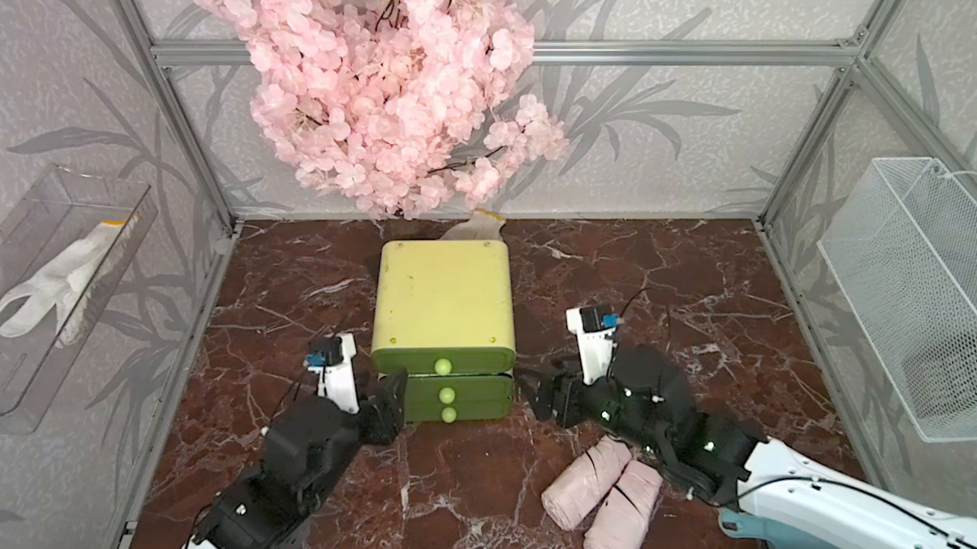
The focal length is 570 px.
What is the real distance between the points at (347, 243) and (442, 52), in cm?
62.9
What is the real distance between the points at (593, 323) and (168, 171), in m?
0.84
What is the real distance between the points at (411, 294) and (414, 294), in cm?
0.4
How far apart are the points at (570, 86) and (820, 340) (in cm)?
68.0
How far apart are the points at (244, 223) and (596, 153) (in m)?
0.77
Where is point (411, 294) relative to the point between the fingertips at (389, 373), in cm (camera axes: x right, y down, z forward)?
2.3, -10.2, 6.4
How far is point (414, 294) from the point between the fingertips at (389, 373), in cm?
12.5
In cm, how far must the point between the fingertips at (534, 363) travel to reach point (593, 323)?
13.6
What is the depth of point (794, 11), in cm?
93.3
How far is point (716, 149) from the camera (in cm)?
115.3
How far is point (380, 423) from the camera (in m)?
0.66
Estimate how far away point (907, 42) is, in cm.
88.8
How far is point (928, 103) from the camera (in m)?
0.85
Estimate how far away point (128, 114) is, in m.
0.94
